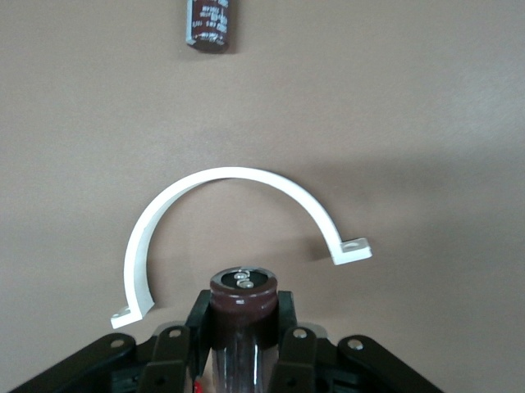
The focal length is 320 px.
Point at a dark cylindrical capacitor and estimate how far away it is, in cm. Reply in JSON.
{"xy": [208, 15], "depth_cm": 20.4}
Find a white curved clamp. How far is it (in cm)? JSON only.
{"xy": [353, 250], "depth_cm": 21.9}
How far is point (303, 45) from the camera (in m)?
0.23
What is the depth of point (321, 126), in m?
0.23
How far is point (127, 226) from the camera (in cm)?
25.1
